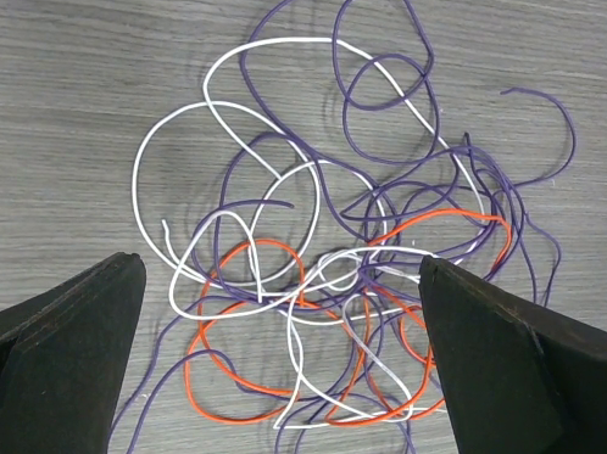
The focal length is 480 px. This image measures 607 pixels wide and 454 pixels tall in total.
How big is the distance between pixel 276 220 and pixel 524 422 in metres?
0.181

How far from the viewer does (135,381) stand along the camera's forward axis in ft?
0.837

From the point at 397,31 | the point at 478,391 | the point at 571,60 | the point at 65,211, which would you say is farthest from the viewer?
the point at 571,60

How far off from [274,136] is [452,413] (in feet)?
0.515

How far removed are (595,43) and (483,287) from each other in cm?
25.8

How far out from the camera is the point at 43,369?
87 millimetres

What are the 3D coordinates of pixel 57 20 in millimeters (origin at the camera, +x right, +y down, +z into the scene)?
(-106, -89, 199)

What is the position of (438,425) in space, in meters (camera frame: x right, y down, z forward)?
(0.092, 0.136, 0.334)

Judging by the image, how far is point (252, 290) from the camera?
0.263 metres

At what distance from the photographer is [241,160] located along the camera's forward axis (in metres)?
0.241

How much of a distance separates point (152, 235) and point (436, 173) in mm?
162

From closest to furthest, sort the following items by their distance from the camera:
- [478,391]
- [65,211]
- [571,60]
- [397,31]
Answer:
[478,391], [65,211], [397,31], [571,60]

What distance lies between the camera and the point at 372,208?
0.890 ft

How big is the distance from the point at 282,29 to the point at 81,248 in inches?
5.68

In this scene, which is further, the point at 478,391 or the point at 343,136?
the point at 343,136

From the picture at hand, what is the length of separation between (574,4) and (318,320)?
0.785 feet

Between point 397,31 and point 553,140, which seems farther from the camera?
point 553,140

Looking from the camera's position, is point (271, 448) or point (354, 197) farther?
point (271, 448)

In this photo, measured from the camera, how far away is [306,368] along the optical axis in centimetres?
28.7

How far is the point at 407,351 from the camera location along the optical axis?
306mm

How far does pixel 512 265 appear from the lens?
316 millimetres

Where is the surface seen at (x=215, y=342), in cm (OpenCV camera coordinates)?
(-4.9, 6.3, 26.4)

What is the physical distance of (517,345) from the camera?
89 mm
